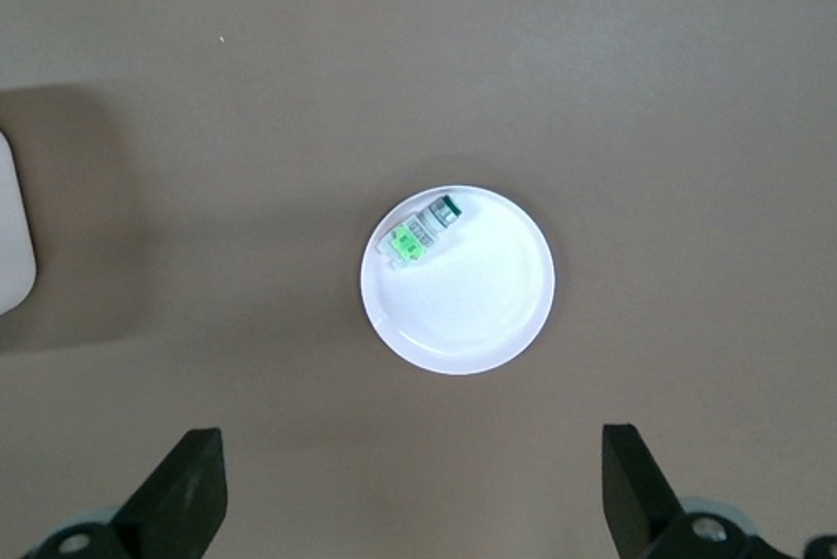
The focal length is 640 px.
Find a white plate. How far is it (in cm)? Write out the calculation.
Pixel: (461, 311)
Opposite edges: (362, 280), (554, 280)
Size in pixels = 554 − 362 = 192 px
Real size ≈ 18.4 cm
Depth = focal length × real size / size in pixels = 640 × 18.4 / 192 = 61.3 cm
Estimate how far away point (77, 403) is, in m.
0.652
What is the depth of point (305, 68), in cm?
60.2
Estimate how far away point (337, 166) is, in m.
0.614
